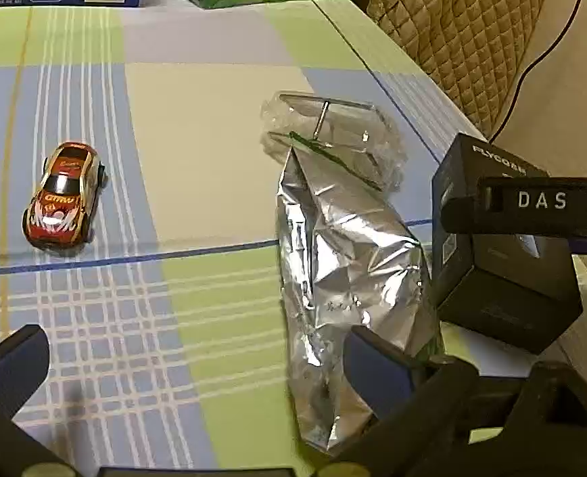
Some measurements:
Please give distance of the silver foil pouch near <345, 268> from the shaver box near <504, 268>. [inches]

Just about 3.2 in.

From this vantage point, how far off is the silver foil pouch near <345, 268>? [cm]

About 22.0 cm from the camera.

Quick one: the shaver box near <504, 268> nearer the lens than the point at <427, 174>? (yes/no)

Yes.

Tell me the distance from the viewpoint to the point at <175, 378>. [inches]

I'd estimate 7.8 in.

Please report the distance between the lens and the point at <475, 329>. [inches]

Around 10.4 in.

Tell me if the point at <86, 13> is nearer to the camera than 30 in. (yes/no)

Yes.

